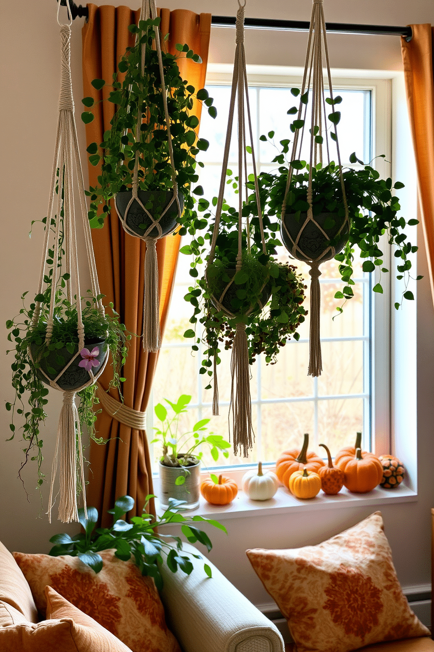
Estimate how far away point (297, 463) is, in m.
2.600
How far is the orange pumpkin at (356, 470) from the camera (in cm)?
257.6
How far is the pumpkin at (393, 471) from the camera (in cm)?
266.0
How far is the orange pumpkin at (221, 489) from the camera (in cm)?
244.3
